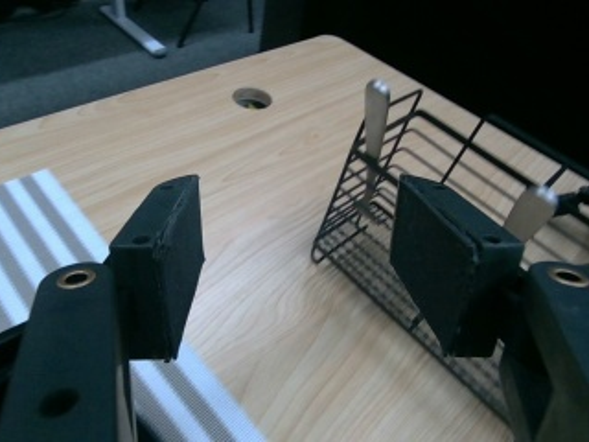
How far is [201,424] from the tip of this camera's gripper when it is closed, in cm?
19.9

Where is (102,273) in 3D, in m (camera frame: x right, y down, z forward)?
(-0.035, 0.009, 0.070)

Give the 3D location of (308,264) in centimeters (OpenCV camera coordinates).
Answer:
(1.1, 3.7, 34.3)

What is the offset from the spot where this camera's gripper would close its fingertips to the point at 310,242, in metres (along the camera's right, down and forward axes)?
(0.014, 0.024, 0.253)

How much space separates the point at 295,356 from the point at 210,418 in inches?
2.80

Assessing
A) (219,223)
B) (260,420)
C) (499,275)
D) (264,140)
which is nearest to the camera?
(499,275)

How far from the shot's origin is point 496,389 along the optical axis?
0.30 meters

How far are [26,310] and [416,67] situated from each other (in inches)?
48.18

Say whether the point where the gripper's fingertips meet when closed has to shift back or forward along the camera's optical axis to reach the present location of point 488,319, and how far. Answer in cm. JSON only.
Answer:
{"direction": "back", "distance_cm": 2.6}

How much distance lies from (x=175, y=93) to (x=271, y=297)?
296 millimetres

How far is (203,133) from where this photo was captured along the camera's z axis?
0.43 meters

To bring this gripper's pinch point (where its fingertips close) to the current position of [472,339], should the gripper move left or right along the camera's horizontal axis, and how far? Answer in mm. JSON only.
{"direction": "right", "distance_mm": 37}

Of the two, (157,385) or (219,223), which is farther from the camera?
(219,223)

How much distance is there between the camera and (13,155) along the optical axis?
14.27 inches

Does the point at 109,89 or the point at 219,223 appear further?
the point at 109,89

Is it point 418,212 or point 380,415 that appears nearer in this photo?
point 418,212

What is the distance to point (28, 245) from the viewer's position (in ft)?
0.99

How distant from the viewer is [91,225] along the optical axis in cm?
32.7

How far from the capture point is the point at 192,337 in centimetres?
28.0

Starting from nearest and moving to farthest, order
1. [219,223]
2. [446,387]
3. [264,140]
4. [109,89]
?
1. [446,387]
2. [219,223]
3. [264,140]
4. [109,89]

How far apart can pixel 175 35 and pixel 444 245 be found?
2.14 metres

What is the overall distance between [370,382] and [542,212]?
6.99 inches

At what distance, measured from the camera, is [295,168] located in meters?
0.42

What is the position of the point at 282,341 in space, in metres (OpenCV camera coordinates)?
(-0.009, 0.088, 0.292)

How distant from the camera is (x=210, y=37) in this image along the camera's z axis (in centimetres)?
195.0

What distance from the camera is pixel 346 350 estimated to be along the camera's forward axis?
29.7cm

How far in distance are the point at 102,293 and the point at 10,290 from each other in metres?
0.28
